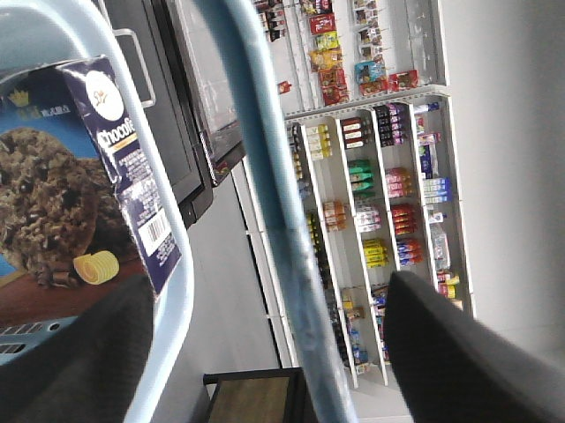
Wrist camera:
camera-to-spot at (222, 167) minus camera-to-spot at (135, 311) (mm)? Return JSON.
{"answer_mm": 817}

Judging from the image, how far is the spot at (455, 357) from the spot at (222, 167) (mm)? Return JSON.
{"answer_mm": 851}

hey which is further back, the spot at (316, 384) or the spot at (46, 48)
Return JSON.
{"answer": "spot at (46, 48)"}

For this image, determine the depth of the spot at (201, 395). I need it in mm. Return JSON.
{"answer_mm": 2551}

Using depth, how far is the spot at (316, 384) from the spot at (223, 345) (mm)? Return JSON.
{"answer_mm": 3109}

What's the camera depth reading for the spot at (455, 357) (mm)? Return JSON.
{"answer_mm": 83}

